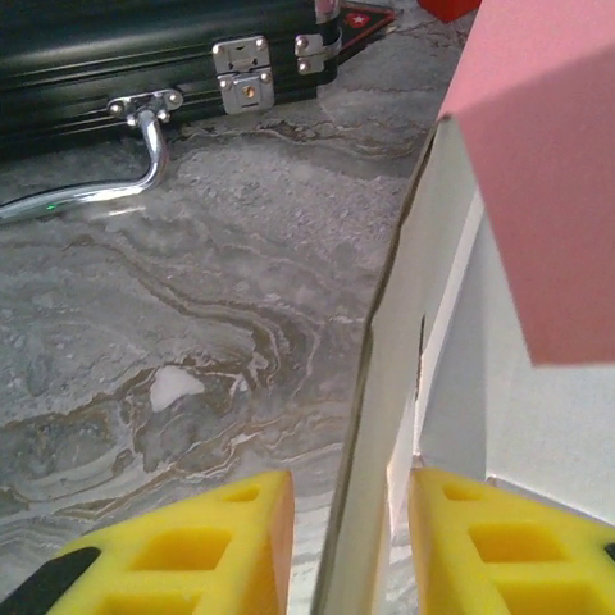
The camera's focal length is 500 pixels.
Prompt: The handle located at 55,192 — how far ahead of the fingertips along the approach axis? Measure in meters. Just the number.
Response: 0.169

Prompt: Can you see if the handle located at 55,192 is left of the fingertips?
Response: yes

